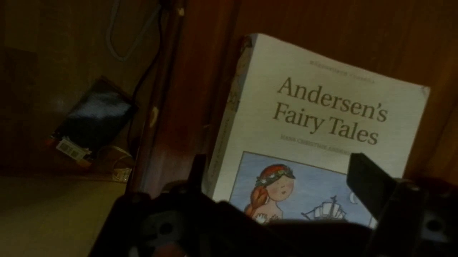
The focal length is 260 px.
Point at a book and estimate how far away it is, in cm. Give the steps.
Location: (315, 110)
Edges: (223, 116), (402, 174)
Size in pixels = √((402 − 223)² + (174 − 116)²) = 188 px
Real size ≈ 13.3 cm
Distance from the camera = focal length × real size ÷ size in pixels = 260 × 13.3 ÷ 188 = 18.4 cm
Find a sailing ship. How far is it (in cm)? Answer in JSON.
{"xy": [328, 211], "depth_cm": 19.0}
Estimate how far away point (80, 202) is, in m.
0.53
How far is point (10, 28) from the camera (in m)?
0.55
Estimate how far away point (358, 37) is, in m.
0.20
